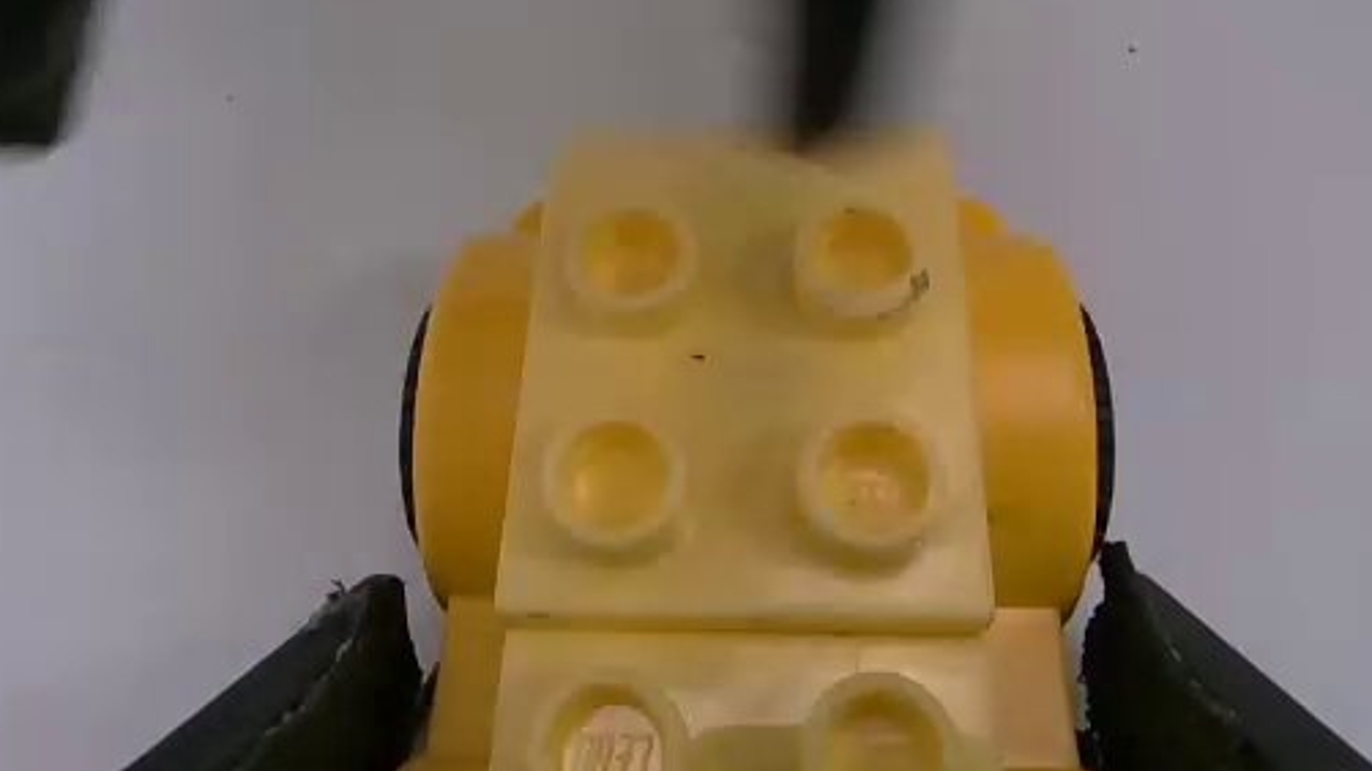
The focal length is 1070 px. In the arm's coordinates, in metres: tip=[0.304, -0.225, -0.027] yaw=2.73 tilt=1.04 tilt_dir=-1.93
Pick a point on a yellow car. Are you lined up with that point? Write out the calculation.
Yellow car: pixel (742, 381)
Going straight down, the gripper lands at: (731, 643)
Gap right in the picture ~ 0.003 m
Gap up in the picture ~ 0.010 m
Picture right, in the arm's axes = (cos(yaw), sin(yaw)) = (cos(2.73), sin(2.73)) = (-0.916, 0.400)
Picture up, in the arm's axes = (-sin(yaw), cos(yaw)) = (-0.400, -0.916)
Move = gap right * picture right + gap up * picture up = 0.003 * (-0.916, 0.400) + 0.010 * (-0.400, -0.916) = (-0.007, -0.008) m
Goal = tip + move = (0.304, -0.225) + (-0.007, -0.008) = (0.297, -0.233) m
Length of the move = sqrt((-0.007)**2 + (-0.008)**2) = 0.011 m
Lined up (within 0.02 m)? 0.011 < 0.02, so yes
